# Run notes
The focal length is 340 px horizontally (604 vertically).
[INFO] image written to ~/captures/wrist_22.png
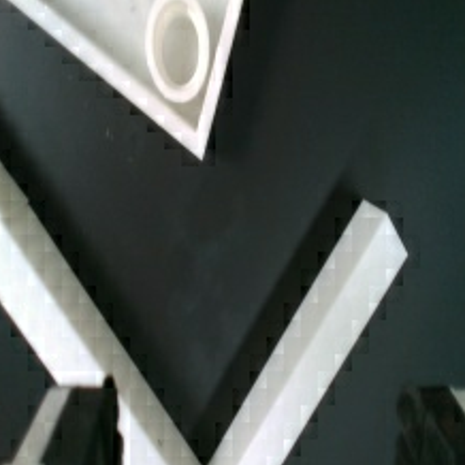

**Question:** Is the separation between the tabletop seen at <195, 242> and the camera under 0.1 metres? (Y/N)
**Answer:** N

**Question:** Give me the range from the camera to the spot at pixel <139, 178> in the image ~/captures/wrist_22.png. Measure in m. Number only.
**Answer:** 0.210

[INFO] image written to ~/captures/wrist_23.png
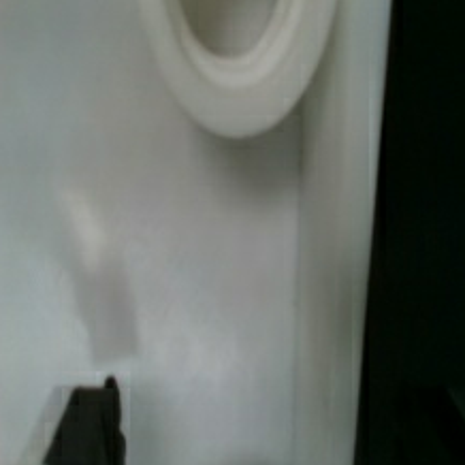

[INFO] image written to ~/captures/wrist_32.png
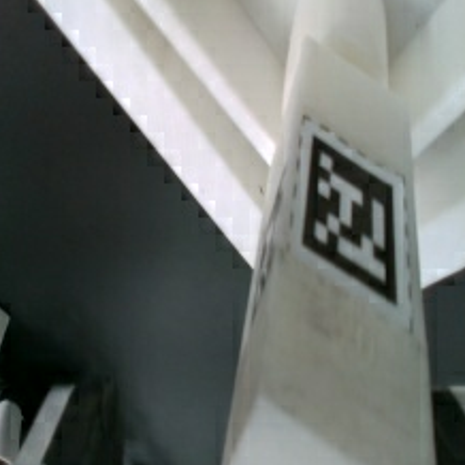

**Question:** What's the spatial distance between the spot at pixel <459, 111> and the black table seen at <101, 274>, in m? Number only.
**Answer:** 0.235

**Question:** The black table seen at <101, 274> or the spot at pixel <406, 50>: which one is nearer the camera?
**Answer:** spot at pixel <406, 50>

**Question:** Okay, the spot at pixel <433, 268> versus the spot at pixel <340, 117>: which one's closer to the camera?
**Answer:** spot at pixel <340, 117>

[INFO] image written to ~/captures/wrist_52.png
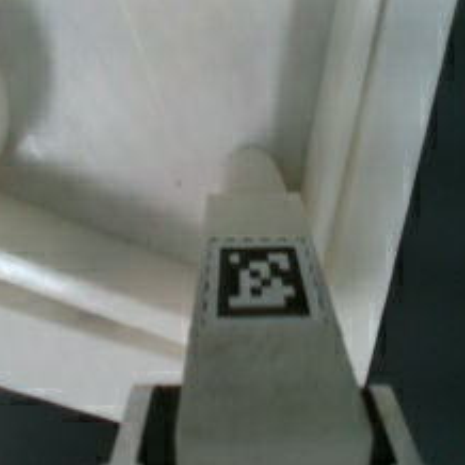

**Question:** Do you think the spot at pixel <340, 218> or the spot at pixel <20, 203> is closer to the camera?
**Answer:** spot at pixel <340, 218>

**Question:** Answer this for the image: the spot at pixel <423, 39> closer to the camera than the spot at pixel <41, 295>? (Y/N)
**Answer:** Y

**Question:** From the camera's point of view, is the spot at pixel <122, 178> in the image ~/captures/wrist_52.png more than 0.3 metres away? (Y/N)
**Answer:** N

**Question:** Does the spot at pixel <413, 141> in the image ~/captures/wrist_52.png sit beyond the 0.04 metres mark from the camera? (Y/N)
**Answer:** Y

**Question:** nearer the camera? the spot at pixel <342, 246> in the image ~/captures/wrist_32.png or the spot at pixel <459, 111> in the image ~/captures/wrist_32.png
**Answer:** spot at pixel <342, 246> in the image ~/captures/wrist_32.png

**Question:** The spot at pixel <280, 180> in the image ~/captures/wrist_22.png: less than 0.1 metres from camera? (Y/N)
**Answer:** N

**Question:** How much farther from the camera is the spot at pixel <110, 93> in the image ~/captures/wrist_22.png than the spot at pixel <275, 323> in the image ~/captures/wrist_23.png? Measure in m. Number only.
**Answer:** 0.098

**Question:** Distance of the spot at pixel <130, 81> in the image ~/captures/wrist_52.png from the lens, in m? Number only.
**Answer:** 0.132

